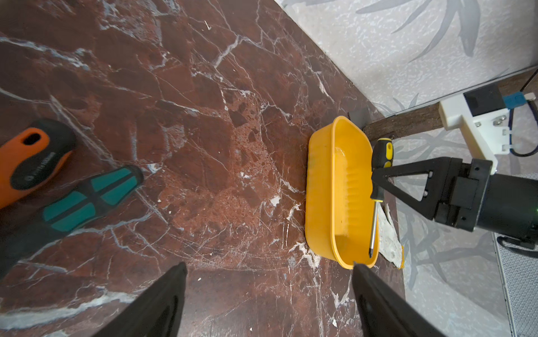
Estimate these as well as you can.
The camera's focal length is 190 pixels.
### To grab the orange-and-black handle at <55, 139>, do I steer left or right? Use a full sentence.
To reach the orange-and-black handle at <55, 139>, the hand has to go left.

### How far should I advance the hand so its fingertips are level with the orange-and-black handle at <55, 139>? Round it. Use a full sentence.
In the gripper's forward direction, the gap from the tips to the orange-and-black handle at <55, 139> measures 7 cm.

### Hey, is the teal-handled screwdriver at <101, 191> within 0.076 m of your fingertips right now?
No

